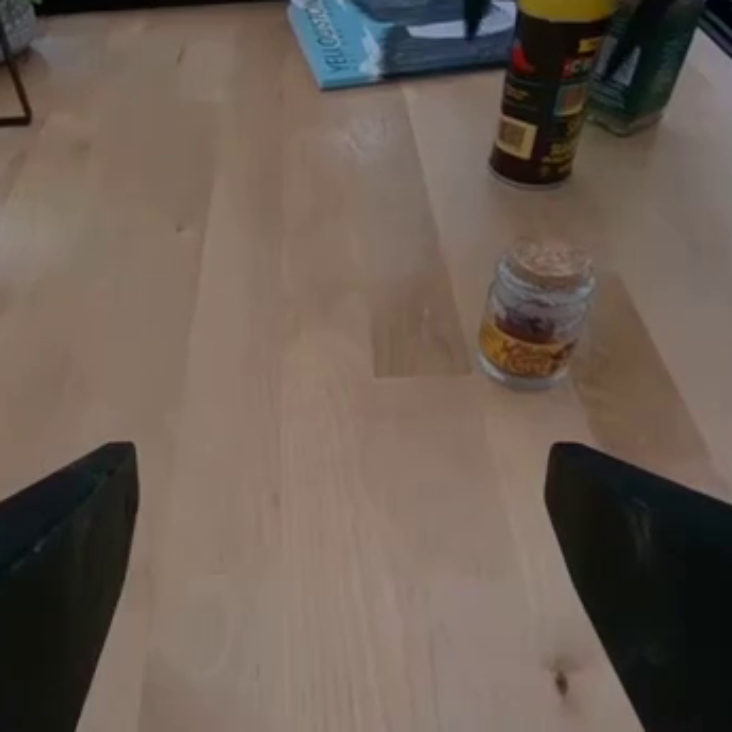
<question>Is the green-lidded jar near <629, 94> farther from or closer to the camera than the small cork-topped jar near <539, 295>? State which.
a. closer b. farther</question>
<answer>b. farther</answer>
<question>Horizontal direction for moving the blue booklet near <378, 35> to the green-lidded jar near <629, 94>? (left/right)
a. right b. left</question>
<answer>a. right</answer>
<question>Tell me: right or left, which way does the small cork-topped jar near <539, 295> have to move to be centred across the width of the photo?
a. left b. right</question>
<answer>a. left</answer>
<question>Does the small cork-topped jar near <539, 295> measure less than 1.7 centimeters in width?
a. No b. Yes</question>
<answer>a. No</answer>
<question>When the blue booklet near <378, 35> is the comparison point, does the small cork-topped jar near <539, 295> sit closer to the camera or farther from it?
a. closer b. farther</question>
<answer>a. closer</answer>
